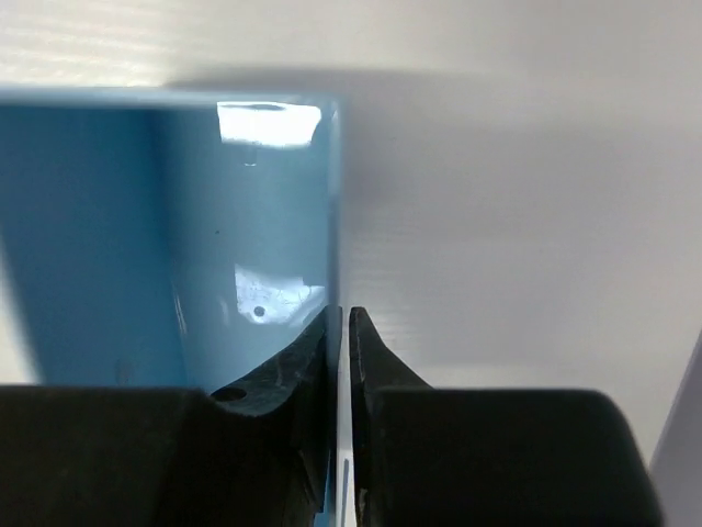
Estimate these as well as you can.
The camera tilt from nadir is 21 deg.
